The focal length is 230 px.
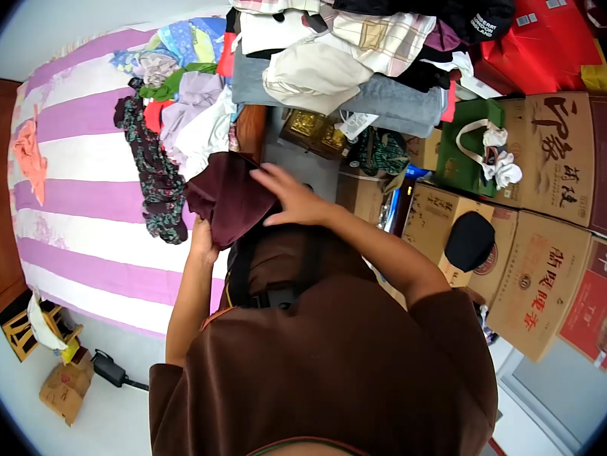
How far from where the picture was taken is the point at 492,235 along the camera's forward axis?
67.3 cm

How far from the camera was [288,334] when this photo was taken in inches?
9.70

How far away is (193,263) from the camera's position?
0.426 meters

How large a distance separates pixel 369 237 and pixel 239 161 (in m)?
0.345

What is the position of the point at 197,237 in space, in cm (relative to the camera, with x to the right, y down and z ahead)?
(-21.0, 2.1, 42.8)

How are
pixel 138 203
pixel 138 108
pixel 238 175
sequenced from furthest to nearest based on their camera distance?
1. pixel 138 203
2. pixel 138 108
3. pixel 238 175

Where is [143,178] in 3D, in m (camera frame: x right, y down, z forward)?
(-0.686, -0.202, 0.810)

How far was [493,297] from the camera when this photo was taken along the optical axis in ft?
2.142

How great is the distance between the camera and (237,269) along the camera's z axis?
1.284ft

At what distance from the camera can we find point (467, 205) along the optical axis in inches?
24.23

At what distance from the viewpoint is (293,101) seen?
0.520 metres

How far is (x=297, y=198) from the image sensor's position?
44.4cm

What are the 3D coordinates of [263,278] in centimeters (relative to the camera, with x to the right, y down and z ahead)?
(-6.1, 7.8, 34.9)

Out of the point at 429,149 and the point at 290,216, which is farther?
the point at 429,149

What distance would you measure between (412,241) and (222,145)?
80.7 centimetres

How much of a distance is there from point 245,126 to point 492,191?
0.990 m

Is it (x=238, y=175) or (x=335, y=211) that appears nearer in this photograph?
(x=335, y=211)

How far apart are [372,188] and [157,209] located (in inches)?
39.37

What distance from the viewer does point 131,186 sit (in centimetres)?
83.2

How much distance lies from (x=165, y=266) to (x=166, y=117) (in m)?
0.701

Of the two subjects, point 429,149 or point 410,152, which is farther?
point 410,152

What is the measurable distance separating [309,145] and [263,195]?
2.183 ft

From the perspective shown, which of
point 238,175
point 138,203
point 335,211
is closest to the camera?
point 335,211
